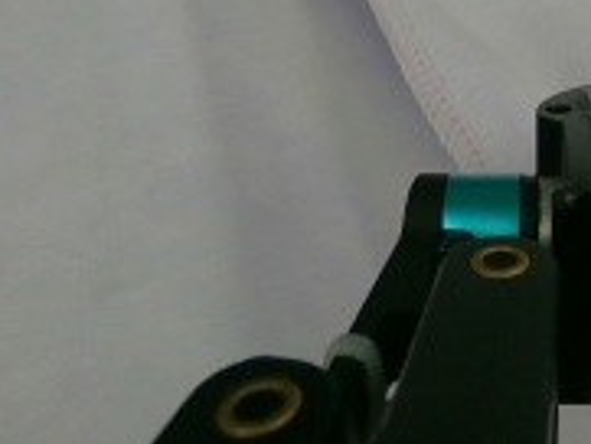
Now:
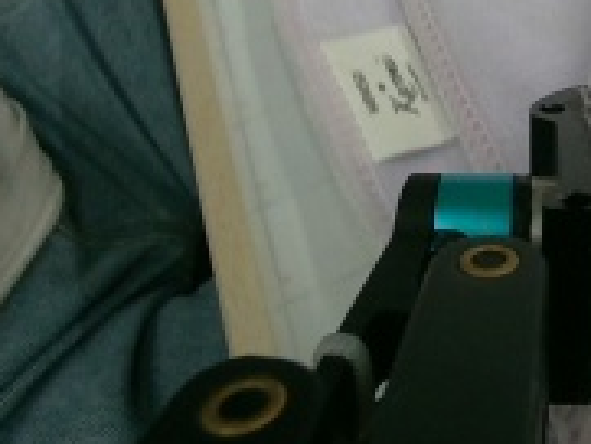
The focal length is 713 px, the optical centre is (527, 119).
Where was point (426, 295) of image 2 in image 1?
on the gripper
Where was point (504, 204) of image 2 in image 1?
on the gripper
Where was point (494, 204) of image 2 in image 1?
on the gripper
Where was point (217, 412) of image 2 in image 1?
on the gripper
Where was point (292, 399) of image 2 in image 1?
on the gripper
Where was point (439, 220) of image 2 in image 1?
on the gripper
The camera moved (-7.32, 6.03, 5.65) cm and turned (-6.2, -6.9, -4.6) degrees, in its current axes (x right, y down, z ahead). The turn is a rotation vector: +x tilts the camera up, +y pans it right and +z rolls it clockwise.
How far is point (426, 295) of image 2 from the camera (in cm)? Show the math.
In image 1: it moves with the camera, so can't triangulate
Depth by eye ≈ 6.5 cm
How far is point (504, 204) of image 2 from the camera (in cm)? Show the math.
In image 1: it moves with the camera, so can't triangulate
Depth by eye ≈ 8.8 cm
